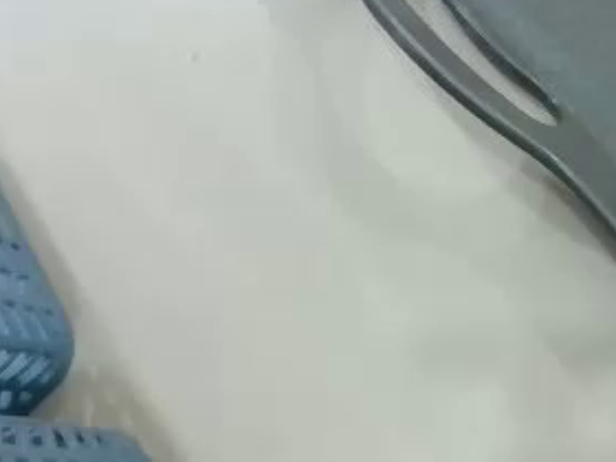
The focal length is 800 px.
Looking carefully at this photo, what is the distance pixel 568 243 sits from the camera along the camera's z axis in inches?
9.38

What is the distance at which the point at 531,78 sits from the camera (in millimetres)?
246

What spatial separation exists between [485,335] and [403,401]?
0.108 ft

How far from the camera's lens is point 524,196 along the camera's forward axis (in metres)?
0.25

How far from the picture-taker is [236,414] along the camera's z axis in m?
0.26

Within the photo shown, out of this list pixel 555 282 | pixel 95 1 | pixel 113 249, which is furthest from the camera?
pixel 95 1

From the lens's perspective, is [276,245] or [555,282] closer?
[555,282]

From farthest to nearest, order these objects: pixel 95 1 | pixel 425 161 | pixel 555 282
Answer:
1. pixel 95 1
2. pixel 425 161
3. pixel 555 282

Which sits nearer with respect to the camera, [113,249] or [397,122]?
[397,122]

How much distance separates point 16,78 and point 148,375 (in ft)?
0.47

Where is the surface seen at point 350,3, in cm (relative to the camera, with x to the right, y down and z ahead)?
(1.4, -8.2, 27.9)

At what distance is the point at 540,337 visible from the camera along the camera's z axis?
235 mm

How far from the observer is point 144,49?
0.994 ft

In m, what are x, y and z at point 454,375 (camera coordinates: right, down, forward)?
(0.045, 0.044, 0.241)

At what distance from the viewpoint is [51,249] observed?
297mm

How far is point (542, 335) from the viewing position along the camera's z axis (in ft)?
0.77

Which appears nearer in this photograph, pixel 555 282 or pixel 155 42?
pixel 555 282

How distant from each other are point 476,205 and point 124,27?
15.8 cm

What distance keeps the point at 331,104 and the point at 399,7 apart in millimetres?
50

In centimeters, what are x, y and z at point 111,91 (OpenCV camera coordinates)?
(-7.7, -5.5, 30.4)

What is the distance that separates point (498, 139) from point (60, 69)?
0.585ft

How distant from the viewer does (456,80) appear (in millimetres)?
220

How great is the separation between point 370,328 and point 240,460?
6.2 centimetres
